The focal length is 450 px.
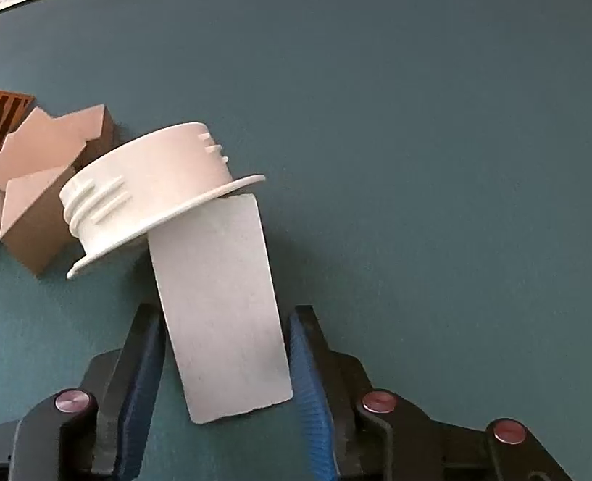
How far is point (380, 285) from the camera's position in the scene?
5.56 inches

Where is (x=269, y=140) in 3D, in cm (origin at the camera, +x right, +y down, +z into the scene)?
(-1.1, -4.2, 18.6)

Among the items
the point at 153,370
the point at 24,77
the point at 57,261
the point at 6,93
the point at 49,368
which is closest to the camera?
the point at 153,370

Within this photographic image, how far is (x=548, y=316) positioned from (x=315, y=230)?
0.086 m

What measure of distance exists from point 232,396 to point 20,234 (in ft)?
0.311

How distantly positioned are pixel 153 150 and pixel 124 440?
70mm

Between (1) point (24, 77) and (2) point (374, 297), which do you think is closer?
(2) point (374, 297)

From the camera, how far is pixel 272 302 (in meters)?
0.120

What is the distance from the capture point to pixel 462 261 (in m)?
0.142

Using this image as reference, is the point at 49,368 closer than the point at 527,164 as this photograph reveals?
Yes

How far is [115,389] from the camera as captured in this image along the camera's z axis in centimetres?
8.1

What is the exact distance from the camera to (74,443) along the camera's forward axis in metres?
0.067

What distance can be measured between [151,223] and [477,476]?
8.8 centimetres

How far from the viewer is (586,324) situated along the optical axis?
12.3 cm

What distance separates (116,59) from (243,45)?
3.31 inches

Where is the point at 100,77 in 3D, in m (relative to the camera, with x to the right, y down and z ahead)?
(-0.115, -0.097, 0.237)

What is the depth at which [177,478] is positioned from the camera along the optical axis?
110 millimetres

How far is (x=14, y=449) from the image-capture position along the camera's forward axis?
5.8 centimetres

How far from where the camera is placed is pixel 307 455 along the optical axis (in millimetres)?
113

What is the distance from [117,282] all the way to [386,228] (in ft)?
0.316

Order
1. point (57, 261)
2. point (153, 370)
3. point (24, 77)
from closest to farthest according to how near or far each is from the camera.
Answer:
point (153, 370)
point (57, 261)
point (24, 77)

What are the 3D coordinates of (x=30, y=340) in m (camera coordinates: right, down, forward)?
(-0.093, 0.038, 0.139)

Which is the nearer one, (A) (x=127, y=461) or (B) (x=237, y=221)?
(A) (x=127, y=461)
